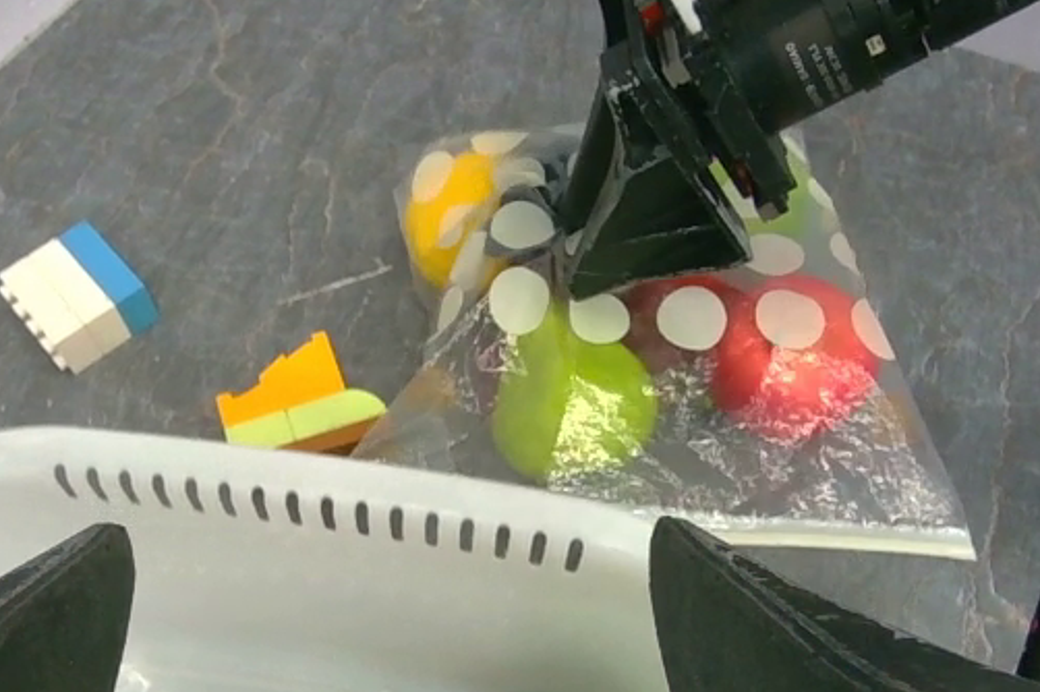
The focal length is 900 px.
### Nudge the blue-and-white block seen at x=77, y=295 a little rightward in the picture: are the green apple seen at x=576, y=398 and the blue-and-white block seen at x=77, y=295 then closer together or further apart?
closer together

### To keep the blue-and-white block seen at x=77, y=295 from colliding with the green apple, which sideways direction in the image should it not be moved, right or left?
right

